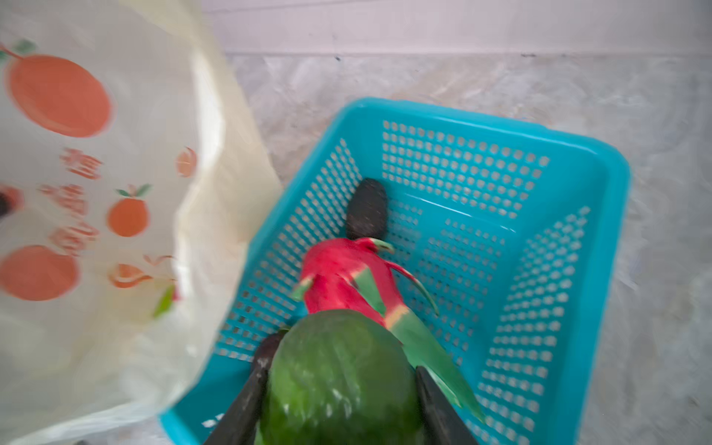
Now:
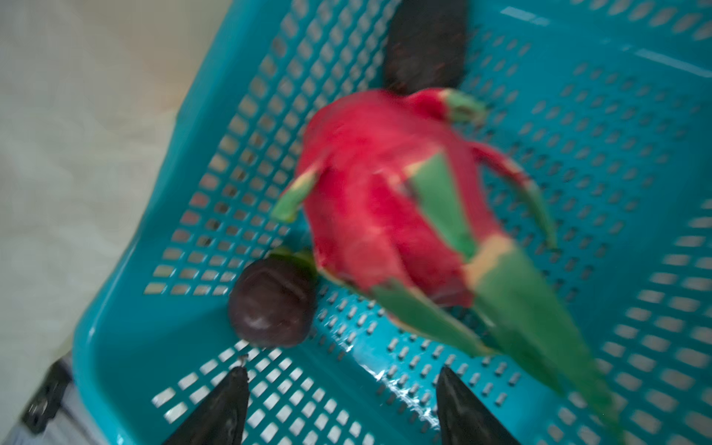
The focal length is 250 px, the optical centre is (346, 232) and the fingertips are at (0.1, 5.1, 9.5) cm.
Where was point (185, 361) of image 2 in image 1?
[219, 404]
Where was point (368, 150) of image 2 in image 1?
[336, 266]
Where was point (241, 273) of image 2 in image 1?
[259, 343]
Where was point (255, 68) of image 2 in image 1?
[283, 225]
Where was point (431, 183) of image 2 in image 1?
[364, 281]
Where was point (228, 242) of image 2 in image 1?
[254, 321]
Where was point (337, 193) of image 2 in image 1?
[322, 286]
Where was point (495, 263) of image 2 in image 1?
[399, 318]
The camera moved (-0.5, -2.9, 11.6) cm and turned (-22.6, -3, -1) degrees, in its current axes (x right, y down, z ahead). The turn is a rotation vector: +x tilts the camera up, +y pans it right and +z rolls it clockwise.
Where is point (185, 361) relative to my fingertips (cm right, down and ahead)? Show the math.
Same point in image 1: (219, 404)
Lens distortion: small
Without the rotation = (219, 404) rotated by (22.6, 3, 1) degrees = (252, 281)
Shift in y = 281 - 361 = -80 px
Pixels from centre = 281 - 232 = 49 px
Depth = (focal length * move down - pixels from centre * move ahead) / shift = (250 * (-2.9) - 49 * 11.6) / (-80) = (-725 - 568.4) / (-80) = -1293.4 / (-80) = 16.2 cm
Right of the camera ≈ -10.5 cm
Down from the camera ≈ 7.7 cm
From the fingertips = (right, down, depth) - fingertips = (-10.5, 7.7, 16.2) - (0.1, 5.1, 9.5) = (-10.6, 2.6, 6.7) cm
Would the fingertips close on that exact spot? no
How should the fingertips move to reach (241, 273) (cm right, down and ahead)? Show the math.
Same point in image 1: (259, 343)
Lens distortion: small
Without the rotation = (259, 343) rotated by (22.6, 3, 1) degrees = (279, 236)
Shift in x = 279 - 241 = 38 px
Pixels from centre = 279 - 346 = -67 px
Depth = (focal length * move right - pixels from centre * move ahead) / shift = (250 * (-0.5) - (-67) * 11.6) / 38 = (-125 - (-777.2)) / 38 = 652.2 / 38 = 17.2 cm
Right of the camera ≈ -7.2 cm
Down from the camera ≈ 2.6 cm
From the fingertips = (right, down, depth) - fingertips = (-7.2, 2.6, 17.2) - (0.1, 5.1, 9.5) = (-7.3, -2.5, 7.7) cm
Would the fingertips close on that exact spot? no
